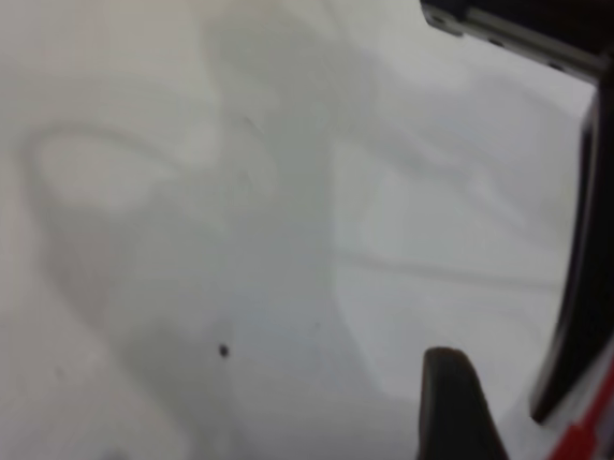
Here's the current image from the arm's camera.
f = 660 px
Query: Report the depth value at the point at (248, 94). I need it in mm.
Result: ~282 millimeters
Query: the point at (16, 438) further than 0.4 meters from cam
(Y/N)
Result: N
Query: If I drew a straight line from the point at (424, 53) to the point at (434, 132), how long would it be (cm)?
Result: ~5.3 centimeters
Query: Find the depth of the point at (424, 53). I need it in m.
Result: ~0.372 meters
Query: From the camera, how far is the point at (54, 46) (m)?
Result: ~0.237 meters
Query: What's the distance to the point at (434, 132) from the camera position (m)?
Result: ~0.349 meters
